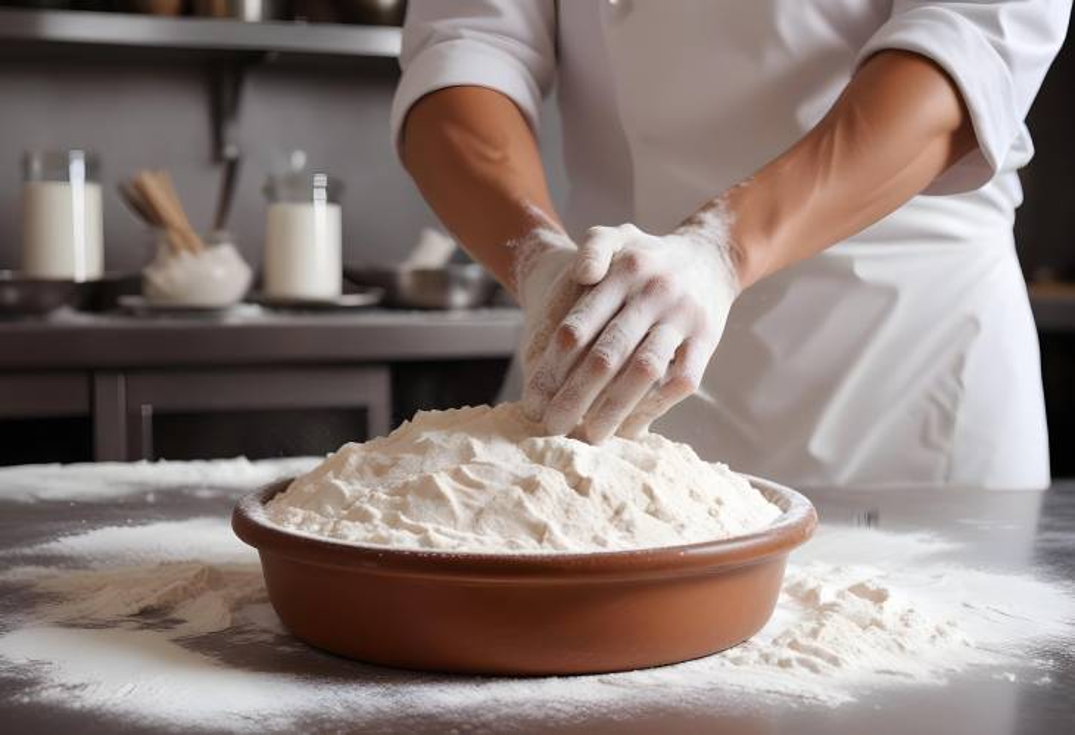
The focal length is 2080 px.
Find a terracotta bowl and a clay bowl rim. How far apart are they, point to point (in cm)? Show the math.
Terracotta bowl: pixel (523, 597), depth ≈ 129.5 cm
Clay bowl rim: pixel (532, 563), depth ≈ 128.1 cm
Offset in the image plane ≈ 2.3 cm
Depth offset = 129.5 - 128.1 = 1.4 cm
Total distance = sqrt(offset in the image plane^2 + depth offset^2) = sqrt(2.3^2 + 1.4^2) = 2.7 cm
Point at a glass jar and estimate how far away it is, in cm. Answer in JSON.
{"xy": [62, 215], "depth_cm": 277.1}
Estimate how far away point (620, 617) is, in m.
1.310
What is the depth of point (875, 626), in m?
1.382
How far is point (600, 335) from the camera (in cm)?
142.8
